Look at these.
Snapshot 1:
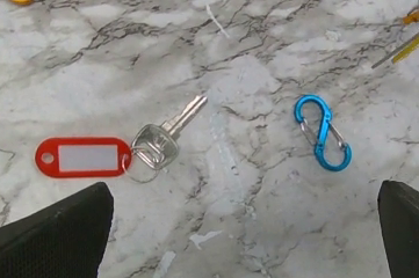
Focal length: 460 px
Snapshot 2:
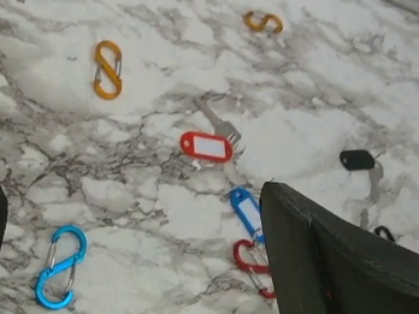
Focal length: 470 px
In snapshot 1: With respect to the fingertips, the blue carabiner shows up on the right side of the frame.
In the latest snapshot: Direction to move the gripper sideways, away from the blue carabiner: right.
